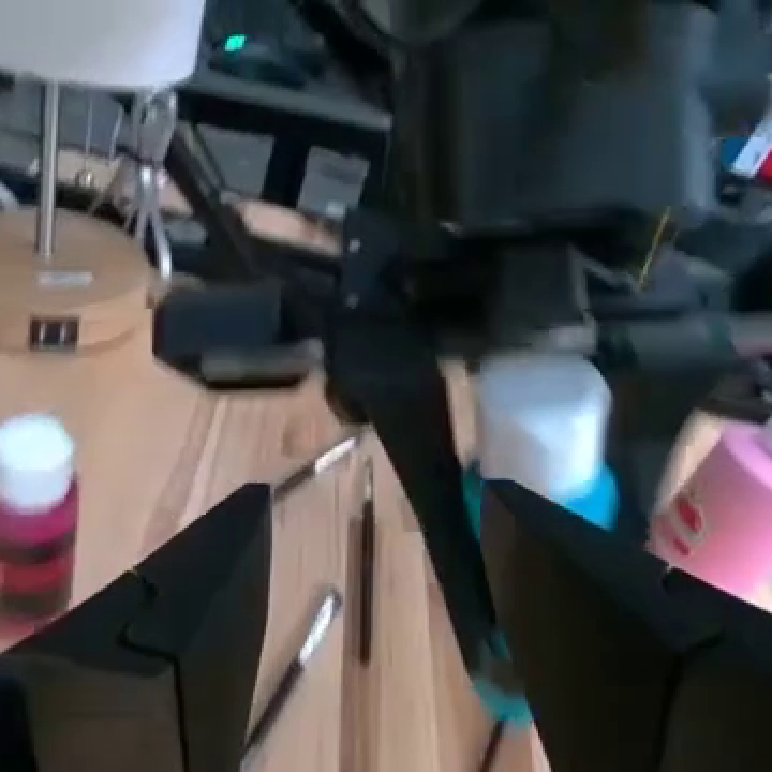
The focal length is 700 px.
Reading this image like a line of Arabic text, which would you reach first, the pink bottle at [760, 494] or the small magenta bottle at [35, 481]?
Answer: the pink bottle
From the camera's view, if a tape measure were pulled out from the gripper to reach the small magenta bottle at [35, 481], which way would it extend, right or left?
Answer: left
